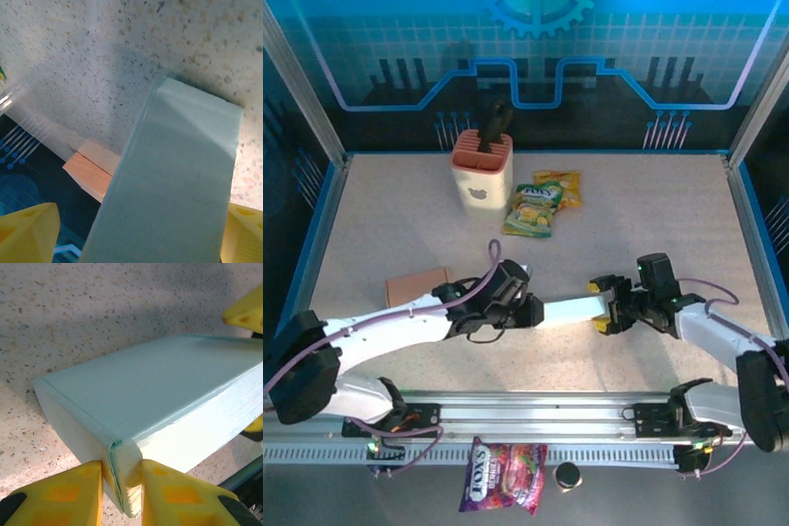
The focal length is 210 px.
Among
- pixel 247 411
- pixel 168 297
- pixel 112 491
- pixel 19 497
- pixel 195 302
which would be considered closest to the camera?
pixel 19 497

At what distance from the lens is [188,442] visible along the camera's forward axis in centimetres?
11.3

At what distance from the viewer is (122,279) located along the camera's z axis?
0.199 meters

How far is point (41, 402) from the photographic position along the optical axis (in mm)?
154

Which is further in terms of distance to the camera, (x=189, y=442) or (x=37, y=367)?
(x=37, y=367)

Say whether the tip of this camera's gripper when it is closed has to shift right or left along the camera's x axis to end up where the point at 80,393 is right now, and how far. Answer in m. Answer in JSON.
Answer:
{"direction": "left", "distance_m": 0.026}

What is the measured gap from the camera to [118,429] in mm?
92

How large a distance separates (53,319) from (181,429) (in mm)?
130

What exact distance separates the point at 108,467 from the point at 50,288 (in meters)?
0.146

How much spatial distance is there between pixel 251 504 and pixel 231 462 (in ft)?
0.287

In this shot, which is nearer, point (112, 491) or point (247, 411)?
point (112, 491)

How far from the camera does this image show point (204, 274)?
263 mm

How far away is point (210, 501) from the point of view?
61 mm

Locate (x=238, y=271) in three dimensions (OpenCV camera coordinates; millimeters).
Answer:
(149, -171, 303)

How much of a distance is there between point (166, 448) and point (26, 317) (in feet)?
0.448

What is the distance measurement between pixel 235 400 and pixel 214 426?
0.022 meters

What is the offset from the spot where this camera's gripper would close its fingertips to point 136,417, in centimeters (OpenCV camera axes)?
(0.7, -2.3, 0.6)

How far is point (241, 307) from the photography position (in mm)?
146

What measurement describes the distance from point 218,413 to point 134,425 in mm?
57

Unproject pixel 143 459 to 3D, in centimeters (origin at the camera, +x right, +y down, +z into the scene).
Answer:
(0.5, 2.7, 9.0)

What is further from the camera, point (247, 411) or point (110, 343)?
point (110, 343)

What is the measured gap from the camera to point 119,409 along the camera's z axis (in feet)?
0.349

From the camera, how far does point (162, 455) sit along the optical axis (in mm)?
102

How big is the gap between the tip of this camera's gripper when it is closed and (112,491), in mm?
10

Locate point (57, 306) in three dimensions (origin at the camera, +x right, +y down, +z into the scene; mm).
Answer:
(-59, -70, 166)

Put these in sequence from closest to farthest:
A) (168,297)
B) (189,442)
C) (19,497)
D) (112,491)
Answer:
1. (19,497)
2. (112,491)
3. (189,442)
4. (168,297)

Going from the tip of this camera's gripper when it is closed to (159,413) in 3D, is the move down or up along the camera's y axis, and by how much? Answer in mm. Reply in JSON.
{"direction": "up", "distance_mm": 25}
